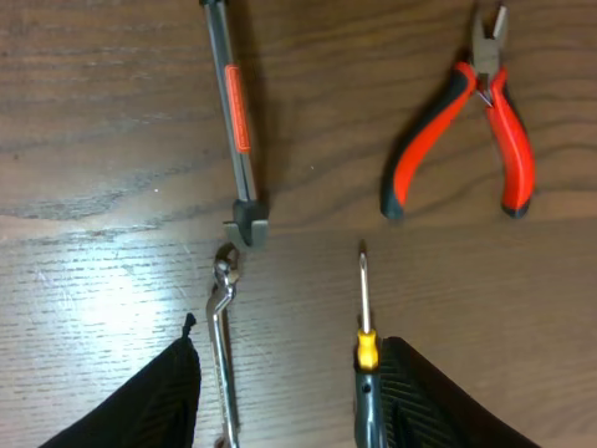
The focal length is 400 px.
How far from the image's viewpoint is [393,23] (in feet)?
0.621

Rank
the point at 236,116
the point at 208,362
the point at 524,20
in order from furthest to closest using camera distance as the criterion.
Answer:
the point at 208,362 → the point at 524,20 → the point at 236,116

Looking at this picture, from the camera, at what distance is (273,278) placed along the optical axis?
0.227 metres

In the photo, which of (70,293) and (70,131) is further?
(70,293)

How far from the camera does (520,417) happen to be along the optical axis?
0.975 feet

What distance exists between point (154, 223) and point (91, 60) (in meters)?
0.080

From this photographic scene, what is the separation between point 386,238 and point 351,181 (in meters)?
0.040

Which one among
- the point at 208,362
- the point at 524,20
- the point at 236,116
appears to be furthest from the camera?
the point at 208,362

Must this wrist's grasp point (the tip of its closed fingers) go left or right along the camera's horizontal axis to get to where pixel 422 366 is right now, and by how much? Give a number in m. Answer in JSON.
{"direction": "right", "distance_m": 0.026}

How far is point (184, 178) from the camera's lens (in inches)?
7.86

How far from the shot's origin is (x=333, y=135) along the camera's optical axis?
20.3cm

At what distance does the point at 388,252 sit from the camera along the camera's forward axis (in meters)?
0.232

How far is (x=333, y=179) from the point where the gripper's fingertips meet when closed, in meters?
0.132

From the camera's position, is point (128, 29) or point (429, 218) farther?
point (429, 218)

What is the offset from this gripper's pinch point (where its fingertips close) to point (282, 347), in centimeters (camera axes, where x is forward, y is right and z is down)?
(14.9, -0.7, 4.0)

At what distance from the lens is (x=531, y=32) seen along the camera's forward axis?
0.200 meters

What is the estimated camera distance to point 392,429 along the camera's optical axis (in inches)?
3.41

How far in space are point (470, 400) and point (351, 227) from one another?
16.0 centimetres

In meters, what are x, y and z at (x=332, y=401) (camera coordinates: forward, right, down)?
(0.265, 0.022, 0.116)

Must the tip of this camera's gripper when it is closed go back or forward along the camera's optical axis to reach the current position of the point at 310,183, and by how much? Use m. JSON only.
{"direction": "forward", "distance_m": 0.115}

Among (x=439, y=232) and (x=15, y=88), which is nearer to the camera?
(x=15, y=88)

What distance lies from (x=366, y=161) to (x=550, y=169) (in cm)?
10.8

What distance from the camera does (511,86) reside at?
208 millimetres

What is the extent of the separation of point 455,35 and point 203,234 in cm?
16.0

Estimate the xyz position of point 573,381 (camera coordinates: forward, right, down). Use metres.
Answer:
(0.292, 0.197, 0.113)

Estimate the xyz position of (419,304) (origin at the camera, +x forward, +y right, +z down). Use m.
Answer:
(0.248, 0.074, 0.049)
